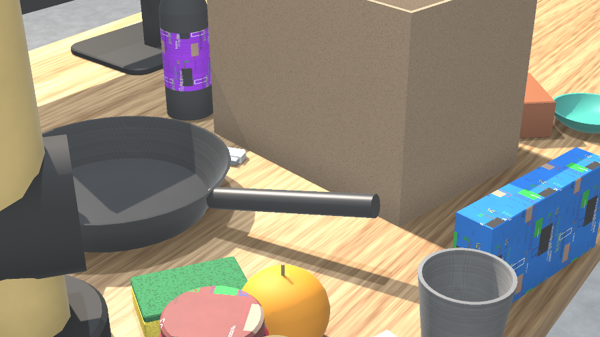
Q: Would you say the spot at pixel (484, 79) sits under 130 cm away from the camera?
(a) No
(b) Yes
A: b
Q: Would you say the pan seen at (167, 178) sits under 200 cm away from the camera?
(a) Yes
(b) No
A: a
Q: Would you say the box seen at (538, 218) sits under 40 cm away from the camera?
(a) No
(b) Yes
A: a
Q: Would you say the spot at pixel (368, 273) sits under 32 cm away from the camera?
(a) No
(b) Yes
A: a
Q: Would you say the spot at pixel (41, 315) sits under 32 cm away from the camera?
(a) Yes
(b) No
A: b
Q: Would you say the spot at pixel (365, 200) sits under 50 cm away from the camera?
(a) No
(b) Yes
A: a
